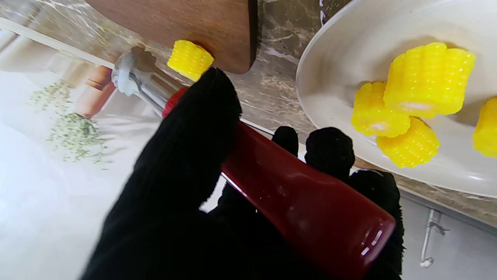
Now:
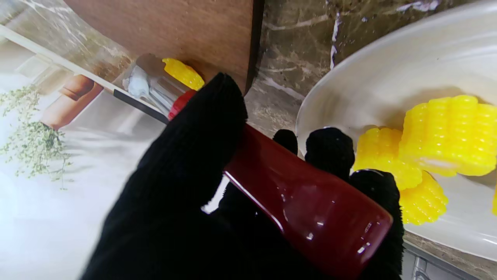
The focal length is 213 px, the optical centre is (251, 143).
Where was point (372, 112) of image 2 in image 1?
[364, 68]
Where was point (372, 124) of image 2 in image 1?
[366, 79]
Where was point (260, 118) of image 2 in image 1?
[268, 87]
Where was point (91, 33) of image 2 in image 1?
[108, 25]
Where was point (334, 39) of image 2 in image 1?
[321, 5]
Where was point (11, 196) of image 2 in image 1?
[63, 179]
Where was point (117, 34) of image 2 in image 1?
[132, 23]
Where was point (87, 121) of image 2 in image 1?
[114, 108]
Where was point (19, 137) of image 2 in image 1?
[60, 128]
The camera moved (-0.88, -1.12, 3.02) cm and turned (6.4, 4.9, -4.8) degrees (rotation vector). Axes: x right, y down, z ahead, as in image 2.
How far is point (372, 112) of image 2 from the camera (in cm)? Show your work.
Same point in image 1: (364, 68)
Lens distortion: small
Corrected for the turn = (364, 68) rotated by (-6.4, -4.9, 4.8) degrees = (343, 104)
Parallax in x = 343 − 372 = -29 px
Pixels from centre = 343 − 251 = 92 px
Depth = (focal length × move right − pixels from centre × move ahead) / parallax = (213 × (-0.88) − 92 × 3.02) / (-29) = (-187.44 − 277.84) / (-29) = -465.28 / (-29) = 16.0 cm
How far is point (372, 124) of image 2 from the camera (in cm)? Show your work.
Same point in image 1: (366, 79)
Lens distortion: small
Corrected for the turn = (366, 79) rotated by (-6.4, -4.9, 4.8) degrees = (345, 115)
Parallax in x = 345 − 372 = -27 px
Pixels from centre = 345 − 251 = 94 px
Depth = (focal length × move right − pixels from centre × move ahead) / parallax = (213 × (-0.88) − 94 × 3.02) / (-27) = (-187.44 − 283.88) / (-27) = -471.32 / (-27) = 17.5 cm
